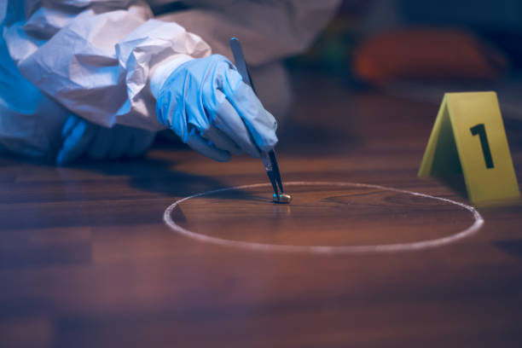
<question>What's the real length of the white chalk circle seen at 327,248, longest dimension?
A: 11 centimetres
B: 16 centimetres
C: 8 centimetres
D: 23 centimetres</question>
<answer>D</answer>
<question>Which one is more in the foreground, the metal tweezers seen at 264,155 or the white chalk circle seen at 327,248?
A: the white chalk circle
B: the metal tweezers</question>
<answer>A</answer>
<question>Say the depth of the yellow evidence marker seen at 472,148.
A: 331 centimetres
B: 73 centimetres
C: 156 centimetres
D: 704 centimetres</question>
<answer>B</answer>
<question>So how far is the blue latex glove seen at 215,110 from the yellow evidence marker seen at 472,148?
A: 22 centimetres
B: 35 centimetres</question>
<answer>A</answer>
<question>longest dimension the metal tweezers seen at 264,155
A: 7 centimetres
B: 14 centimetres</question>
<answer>B</answer>
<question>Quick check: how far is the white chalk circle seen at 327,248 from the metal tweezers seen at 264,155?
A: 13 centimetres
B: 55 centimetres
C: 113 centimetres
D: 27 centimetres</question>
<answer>A</answer>
